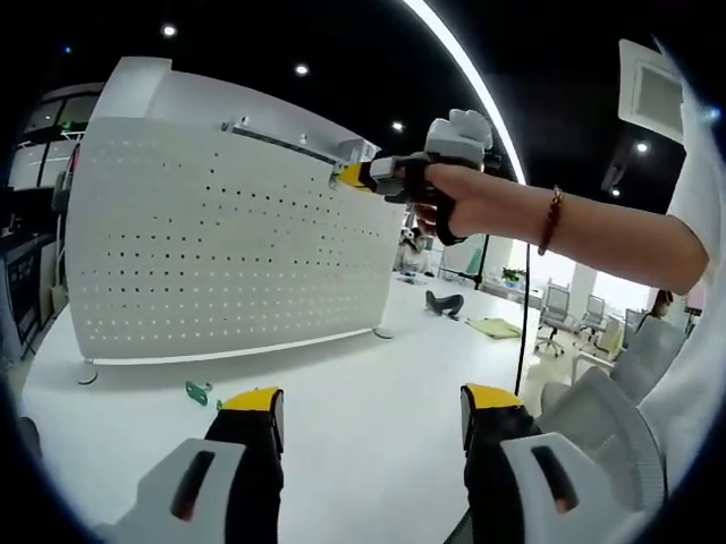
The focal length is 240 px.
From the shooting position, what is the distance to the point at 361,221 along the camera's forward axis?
1.687 feet

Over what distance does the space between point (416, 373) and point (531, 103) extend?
3.183 meters

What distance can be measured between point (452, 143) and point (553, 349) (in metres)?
4.058

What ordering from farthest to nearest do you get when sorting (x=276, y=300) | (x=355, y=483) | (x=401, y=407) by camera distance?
1. (x=276, y=300)
2. (x=401, y=407)
3. (x=355, y=483)

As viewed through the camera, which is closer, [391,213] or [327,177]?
[327,177]

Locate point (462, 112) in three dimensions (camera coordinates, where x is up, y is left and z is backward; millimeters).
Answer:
(182, -103, -204)

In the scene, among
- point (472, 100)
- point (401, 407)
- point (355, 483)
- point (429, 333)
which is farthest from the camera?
point (472, 100)

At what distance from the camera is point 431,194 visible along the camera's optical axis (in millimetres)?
253

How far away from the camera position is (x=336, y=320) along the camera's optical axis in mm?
543

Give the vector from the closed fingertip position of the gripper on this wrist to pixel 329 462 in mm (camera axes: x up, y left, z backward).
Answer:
(-162, 42, -87)

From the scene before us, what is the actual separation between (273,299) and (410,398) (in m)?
0.298

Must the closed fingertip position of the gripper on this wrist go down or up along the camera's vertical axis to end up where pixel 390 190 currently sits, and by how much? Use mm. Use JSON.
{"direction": "up", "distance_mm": 151}

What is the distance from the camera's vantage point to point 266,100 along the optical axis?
6.955 feet

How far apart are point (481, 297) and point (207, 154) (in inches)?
67.70

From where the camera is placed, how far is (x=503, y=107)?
207.5cm

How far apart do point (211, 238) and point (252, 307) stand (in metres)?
0.141

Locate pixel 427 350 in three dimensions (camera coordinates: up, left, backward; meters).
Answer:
(-0.189, -0.151, -0.584)

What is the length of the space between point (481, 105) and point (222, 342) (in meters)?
3.390

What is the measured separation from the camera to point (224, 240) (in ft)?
1.043

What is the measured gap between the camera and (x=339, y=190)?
1.477ft

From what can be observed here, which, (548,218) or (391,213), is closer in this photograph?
(548,218)

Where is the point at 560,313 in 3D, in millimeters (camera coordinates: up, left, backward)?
(-549, -2940, -2763)

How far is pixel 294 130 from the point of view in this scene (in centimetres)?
256.4

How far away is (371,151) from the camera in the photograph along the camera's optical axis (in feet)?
9.706

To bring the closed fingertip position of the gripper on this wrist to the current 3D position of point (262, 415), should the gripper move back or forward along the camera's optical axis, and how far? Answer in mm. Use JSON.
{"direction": "back", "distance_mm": 44}

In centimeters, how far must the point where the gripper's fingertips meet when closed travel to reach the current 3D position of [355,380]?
30.9

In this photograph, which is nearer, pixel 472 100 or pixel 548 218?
pixel 548 218
